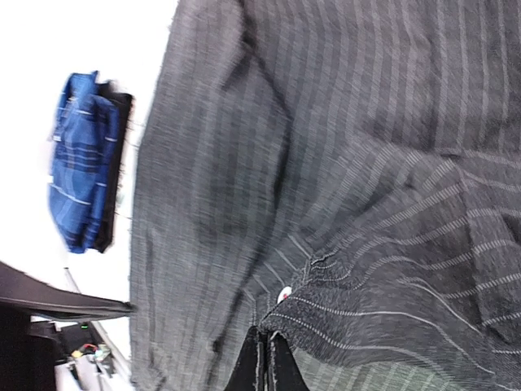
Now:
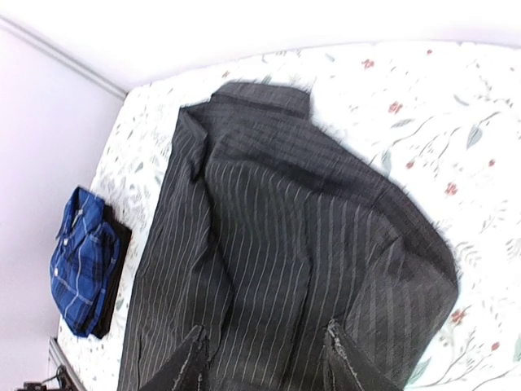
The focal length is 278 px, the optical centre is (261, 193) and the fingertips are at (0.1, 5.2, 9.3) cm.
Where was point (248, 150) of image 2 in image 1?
out of view
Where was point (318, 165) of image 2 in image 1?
out of view
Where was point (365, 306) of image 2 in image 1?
out of view
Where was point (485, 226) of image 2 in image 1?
out of view
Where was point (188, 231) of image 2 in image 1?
[207, 48]
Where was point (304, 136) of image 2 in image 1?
out of view
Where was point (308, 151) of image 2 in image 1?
out of view
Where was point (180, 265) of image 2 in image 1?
[196, 101]
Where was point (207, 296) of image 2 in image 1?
[244, 134]
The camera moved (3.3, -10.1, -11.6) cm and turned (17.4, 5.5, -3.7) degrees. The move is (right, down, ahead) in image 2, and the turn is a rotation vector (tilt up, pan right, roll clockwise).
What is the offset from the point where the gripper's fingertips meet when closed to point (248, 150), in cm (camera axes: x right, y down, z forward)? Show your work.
Same point in image 1: out of view, so can't triangulate
Depth ~ 33.5 cm
Right of the camera = (x - centre x) * depth / focal length = (248 - 261) * 33.5 / 278 = -1.6 cm
Down from the camera = (y - centre y) * depth / focal length = (150 - 193) * 33.5 / 278 = -5.2 cm
From the fingertips = (right, down, depth) - fingertips = (-1.6, -5.2, 33.5) - (0.1, 5.2, 9.3) = (-1.7, -10.4, 24.2) cm
Would the fingertips close on that exact spot? no
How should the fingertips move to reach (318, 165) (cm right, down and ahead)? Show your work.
Same point in image 1: out of view, so can't triangulate
Depth ~ 27.9 cm
Right of the camera = (x - centre x) * depth / focal length = (318 - 261) * 27.9 / 278 = 5.7 cm
Down from the camera = (y - centre y) * depth / focal length = (165 - 193) * 27.9 / 278 = -2.8 cm
From the fingertips = (right, down, depth) - fingertips = (5.7, -2.8, 27.9) - (0.1, 5.2, 9.3) = (5.6, -8.0, 18.6) cm
Would the fingertips close on that exact spot? no
